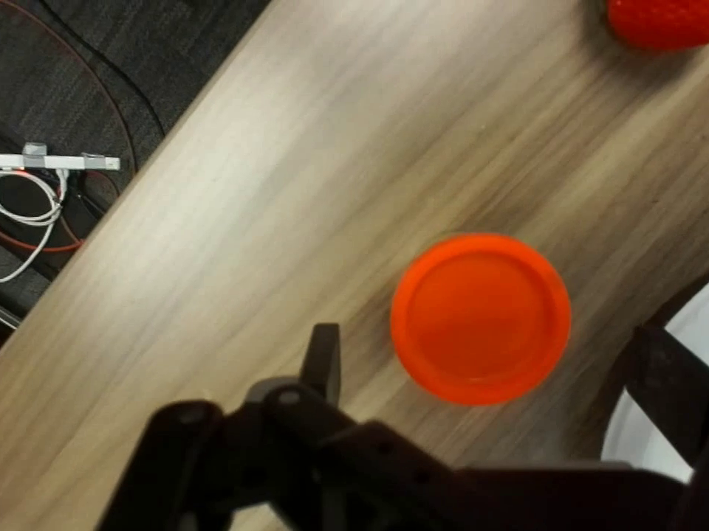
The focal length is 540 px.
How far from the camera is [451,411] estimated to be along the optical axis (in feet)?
0.711

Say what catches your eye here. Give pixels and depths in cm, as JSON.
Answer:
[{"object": "orange lid", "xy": [456, 294], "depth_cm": 15.4}]

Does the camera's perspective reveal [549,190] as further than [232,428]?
Yes

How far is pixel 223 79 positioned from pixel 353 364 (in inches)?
4.60

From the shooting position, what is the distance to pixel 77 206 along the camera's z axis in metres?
1.314

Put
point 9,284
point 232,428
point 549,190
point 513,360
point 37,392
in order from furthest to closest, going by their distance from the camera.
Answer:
point 9,284, point 37,392, point 549,190, point 513,360, point 232,428

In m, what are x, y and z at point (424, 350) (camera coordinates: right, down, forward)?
(0.021, 0.025, 0.158)

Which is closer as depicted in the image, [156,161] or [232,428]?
[232,428]

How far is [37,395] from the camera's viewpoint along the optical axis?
0.227 m

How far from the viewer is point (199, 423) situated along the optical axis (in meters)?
0.105

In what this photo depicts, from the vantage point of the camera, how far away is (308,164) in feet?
0.655

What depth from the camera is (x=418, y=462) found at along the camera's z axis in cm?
8.7

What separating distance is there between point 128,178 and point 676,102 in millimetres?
1293

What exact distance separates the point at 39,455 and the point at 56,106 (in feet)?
4.179

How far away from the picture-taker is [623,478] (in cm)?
9.1

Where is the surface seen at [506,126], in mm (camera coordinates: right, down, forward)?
(55, -50, 192)

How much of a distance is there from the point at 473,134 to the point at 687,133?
0.250 ft

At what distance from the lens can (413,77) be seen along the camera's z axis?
19.1 cm
